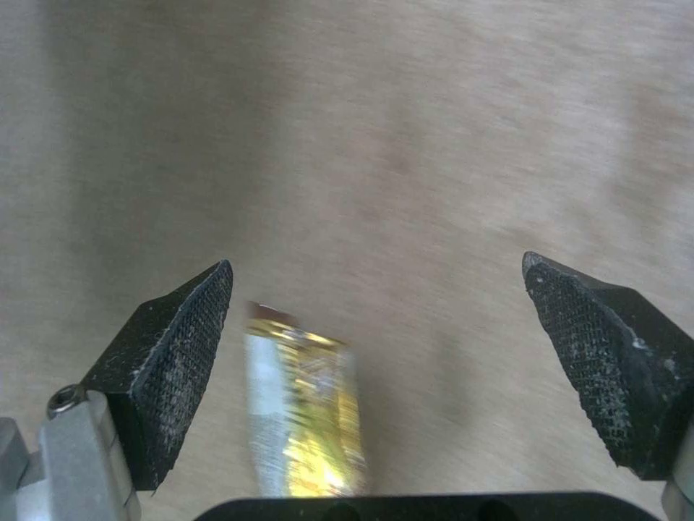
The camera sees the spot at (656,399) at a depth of 71 mm.
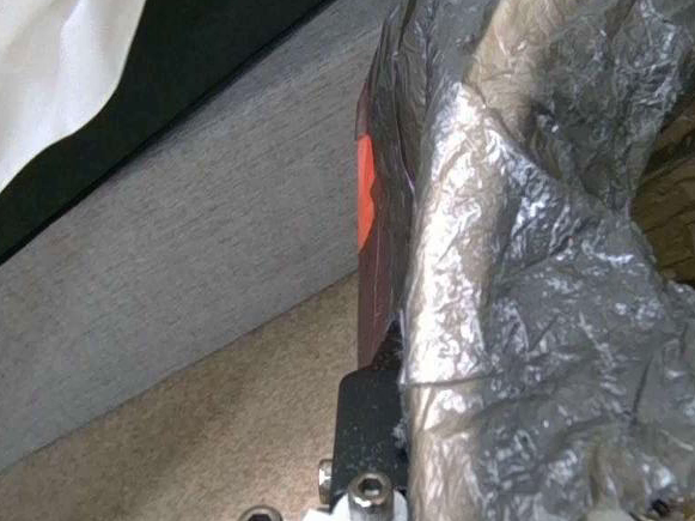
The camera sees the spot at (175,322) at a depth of 395 mm.
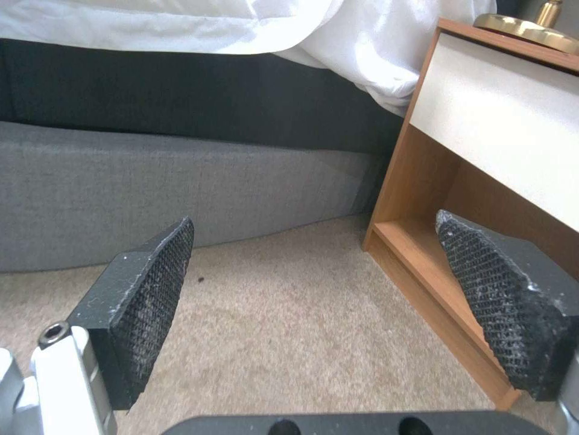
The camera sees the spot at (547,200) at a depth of 362 mm.
